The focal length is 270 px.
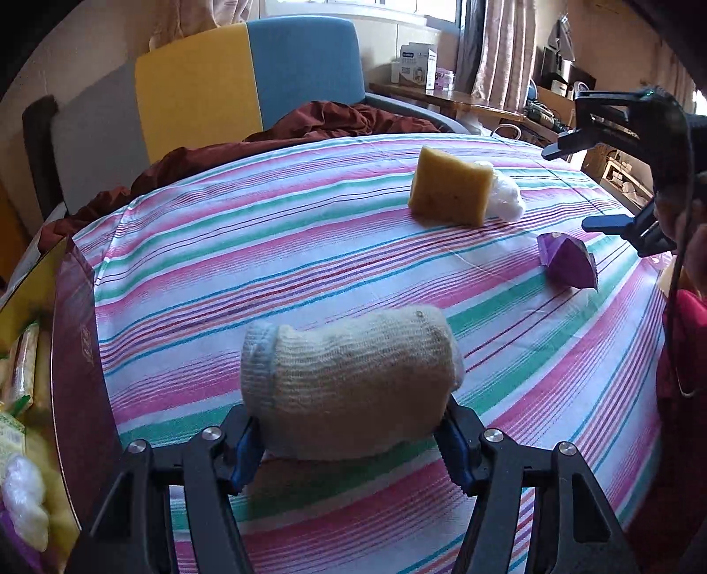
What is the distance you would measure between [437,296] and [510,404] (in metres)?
0.079

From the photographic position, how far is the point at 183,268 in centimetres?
17.7

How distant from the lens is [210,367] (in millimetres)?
128

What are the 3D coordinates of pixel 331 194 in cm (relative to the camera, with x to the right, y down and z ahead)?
(-2.0, -10.7, 23.9)

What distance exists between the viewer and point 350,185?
9.97 inches

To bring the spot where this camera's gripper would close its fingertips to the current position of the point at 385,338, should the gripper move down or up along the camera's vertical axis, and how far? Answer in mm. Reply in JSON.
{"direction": "up", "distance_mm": 25}

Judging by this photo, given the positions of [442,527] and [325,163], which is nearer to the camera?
[442,527]

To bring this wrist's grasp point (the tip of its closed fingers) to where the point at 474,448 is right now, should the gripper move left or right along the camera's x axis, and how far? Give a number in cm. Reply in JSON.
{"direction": "right", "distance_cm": 3.7}

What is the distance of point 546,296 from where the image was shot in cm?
16.6

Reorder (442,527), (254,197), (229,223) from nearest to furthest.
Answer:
(442,527) → (229,223) → (254,197)

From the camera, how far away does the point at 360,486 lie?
0.095 meters

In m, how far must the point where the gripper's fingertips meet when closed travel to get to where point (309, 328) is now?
0.037

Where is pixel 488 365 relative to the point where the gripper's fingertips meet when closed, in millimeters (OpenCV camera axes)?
(75, -4, 2)

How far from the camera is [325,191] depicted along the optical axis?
0.245 metres

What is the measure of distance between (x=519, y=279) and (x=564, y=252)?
4.6 cm

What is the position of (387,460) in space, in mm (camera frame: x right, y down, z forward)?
(15, 65, 103)

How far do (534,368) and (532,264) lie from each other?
10.2 cm

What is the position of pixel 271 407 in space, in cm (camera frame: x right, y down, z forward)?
(-2.6, 3.2, 8.2)

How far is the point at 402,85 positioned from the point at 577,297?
1.231 meters

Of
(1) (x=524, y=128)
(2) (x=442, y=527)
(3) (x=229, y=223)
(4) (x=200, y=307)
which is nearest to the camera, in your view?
(2) (x=442, y=527)

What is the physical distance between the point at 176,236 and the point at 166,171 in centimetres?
19.1

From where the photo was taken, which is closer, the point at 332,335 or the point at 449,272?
the point at 332,335

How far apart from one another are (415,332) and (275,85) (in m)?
0.897

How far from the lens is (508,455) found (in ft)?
0.199

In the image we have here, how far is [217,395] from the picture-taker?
0.389 feet

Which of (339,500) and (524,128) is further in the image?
(524,128)

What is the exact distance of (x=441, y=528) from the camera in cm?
8.1
